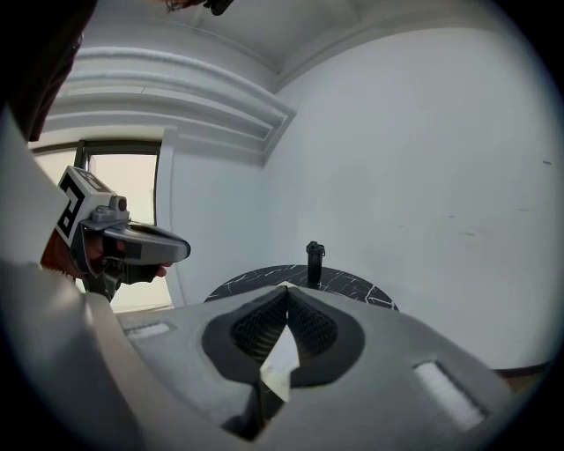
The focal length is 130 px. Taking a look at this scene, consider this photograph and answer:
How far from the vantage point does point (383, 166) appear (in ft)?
2.170

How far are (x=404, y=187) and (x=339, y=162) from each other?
46.0 cm

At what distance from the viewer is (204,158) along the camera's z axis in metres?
1.111

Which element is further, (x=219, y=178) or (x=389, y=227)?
(x=219, y=178)

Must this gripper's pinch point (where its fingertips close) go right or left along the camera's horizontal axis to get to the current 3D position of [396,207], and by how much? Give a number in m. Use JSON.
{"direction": "right", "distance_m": 0.663}

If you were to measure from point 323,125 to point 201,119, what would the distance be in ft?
3.880

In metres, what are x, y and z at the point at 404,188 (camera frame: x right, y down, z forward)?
(0.690, -0.190, 0.590)

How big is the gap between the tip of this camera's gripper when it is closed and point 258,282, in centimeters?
65.7

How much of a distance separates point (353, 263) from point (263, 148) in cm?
158.5

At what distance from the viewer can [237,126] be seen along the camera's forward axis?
130.3 centimetres

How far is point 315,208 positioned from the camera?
41.37 inches

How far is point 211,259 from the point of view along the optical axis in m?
1.212

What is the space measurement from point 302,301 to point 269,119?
166.2 cm

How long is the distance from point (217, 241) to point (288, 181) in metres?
0.930

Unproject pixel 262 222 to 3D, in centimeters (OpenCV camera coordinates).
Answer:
(-25.0, 1.1, 161.9)

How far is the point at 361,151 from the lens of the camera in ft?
2.461

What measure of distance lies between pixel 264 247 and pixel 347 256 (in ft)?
3.248

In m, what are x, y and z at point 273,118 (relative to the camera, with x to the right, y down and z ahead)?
(-0.098, -1.129, 1.245)

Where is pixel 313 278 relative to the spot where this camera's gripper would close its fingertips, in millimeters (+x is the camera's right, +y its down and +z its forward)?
(173, 257, 571)

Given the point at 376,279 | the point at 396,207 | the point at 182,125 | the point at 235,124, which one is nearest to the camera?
the point at 396,207

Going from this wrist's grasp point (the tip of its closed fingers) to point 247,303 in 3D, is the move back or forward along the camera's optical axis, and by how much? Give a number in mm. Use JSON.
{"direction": "back", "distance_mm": 31}

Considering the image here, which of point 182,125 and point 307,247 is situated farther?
point 182,125

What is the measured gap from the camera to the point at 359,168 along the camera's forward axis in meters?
0.778

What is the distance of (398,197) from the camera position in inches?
24.31

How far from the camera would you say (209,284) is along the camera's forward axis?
118.8 cm

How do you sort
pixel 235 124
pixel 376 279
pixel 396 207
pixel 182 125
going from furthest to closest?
pixel 235 124, pixel 182 125, pixel 376 279, pixel 396 207
